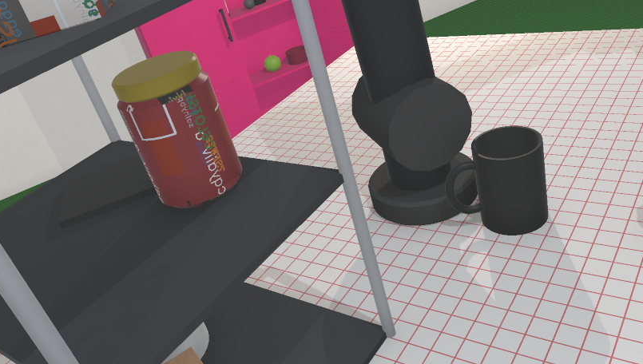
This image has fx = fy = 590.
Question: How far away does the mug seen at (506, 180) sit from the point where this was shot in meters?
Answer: 0.632

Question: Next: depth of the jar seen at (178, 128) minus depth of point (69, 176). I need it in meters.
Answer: -0.174

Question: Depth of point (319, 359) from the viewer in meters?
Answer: 0.573

